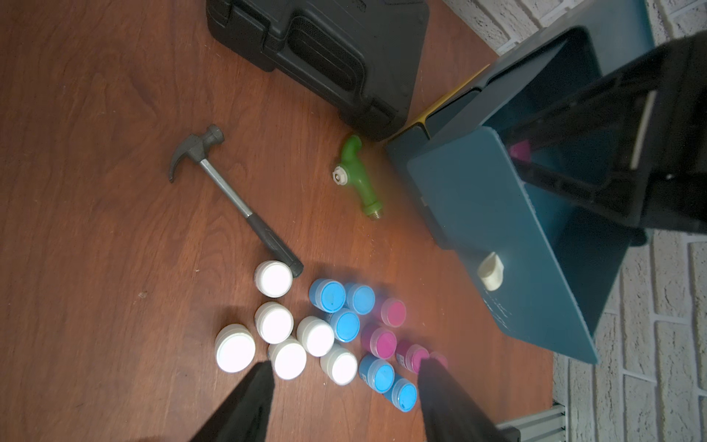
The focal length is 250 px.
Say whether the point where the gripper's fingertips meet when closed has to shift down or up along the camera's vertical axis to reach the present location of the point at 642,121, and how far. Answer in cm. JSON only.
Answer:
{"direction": "up", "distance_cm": 10.3}

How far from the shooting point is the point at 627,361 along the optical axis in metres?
0.52

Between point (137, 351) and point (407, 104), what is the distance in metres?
0.37

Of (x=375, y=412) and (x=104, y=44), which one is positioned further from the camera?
(x=375, y=412)

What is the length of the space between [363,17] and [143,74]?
0.23m

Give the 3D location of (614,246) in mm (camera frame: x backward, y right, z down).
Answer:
(-228, 246, 15)

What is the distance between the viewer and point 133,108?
22.8cm

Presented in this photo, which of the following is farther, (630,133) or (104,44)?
(104,44)

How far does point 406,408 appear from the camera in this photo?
0.31 m

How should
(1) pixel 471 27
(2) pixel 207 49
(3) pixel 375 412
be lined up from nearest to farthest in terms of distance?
1. (2) pixel 207 49
2. (3) pixel 375 412
3. (1) pixel 471 27

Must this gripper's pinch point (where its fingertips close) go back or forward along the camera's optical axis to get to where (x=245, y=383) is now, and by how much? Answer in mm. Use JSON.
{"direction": "back", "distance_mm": 17}

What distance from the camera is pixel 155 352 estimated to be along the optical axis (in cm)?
22.4

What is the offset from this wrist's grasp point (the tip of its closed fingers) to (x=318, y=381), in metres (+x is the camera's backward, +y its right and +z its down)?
(-0.203, -0.036, 0.122)

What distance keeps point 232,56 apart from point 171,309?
0.835 ft

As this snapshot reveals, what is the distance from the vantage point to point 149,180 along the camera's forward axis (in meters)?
0.23

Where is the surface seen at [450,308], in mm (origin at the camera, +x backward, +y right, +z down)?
(-420, 173, 127)

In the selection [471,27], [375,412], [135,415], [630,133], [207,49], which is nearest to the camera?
[630,133]

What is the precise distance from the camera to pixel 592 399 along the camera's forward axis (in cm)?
55.1

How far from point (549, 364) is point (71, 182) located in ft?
2.79

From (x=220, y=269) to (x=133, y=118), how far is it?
15.2cm

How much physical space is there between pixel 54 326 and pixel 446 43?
24.63 inches

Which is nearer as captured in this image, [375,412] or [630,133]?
[630,133]

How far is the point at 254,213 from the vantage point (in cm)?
26.7

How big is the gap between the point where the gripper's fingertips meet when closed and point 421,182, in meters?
0.13

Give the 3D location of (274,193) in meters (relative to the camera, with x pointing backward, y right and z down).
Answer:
(-0.285, -0.085, -0.037)

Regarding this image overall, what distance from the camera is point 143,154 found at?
0.23 m

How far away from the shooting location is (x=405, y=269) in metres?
0.38
